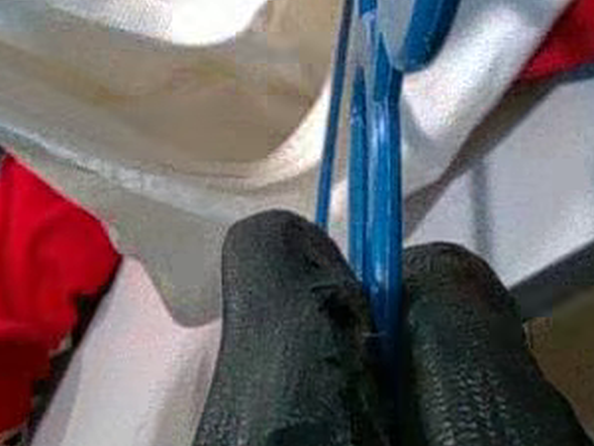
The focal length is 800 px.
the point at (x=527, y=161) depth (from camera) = 22 centimeters
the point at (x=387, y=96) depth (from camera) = 9 centimeters
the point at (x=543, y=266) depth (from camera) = 20 centimeters
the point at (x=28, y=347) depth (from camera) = 66 centimeters
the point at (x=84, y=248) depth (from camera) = 68 centimeters
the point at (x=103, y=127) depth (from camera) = 22 centimeters
